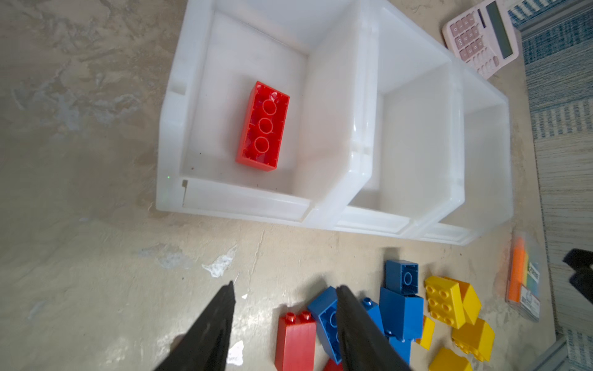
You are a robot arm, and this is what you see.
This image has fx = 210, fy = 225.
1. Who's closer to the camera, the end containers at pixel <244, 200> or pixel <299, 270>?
the end containers at pixel <244, 200>
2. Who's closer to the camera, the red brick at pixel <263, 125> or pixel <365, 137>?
pixel <365, 137>
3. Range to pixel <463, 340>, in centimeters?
around 28.7 cm
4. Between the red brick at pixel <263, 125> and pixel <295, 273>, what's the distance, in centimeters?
around 13.5 cm
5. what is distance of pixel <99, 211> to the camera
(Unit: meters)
around 0.144 m
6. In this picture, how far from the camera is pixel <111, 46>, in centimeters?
around 15.5 cm
